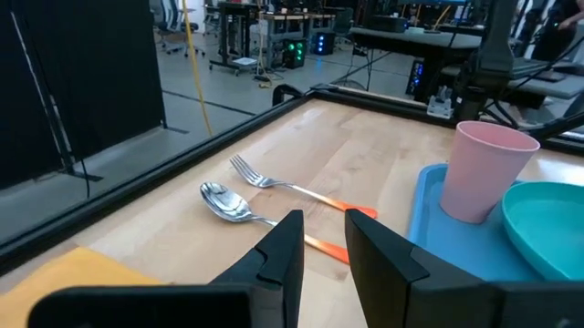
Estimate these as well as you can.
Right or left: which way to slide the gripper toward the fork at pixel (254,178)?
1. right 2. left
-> 2
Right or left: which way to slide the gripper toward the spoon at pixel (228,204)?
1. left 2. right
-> 1
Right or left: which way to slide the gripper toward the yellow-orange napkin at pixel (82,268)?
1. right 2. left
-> 2
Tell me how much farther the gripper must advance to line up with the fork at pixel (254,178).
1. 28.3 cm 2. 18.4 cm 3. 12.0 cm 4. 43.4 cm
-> 1
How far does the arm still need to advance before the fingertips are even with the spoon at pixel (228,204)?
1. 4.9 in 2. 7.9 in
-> 2
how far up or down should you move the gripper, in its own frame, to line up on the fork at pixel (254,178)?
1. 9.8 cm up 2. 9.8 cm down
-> 2
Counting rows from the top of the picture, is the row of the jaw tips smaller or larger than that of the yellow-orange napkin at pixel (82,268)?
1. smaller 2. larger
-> 1
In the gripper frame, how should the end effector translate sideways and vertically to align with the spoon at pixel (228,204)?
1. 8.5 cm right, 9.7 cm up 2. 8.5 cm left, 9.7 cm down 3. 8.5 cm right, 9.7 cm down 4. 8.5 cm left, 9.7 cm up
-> 2
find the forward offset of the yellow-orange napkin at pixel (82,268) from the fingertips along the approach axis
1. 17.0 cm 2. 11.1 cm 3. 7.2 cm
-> 2
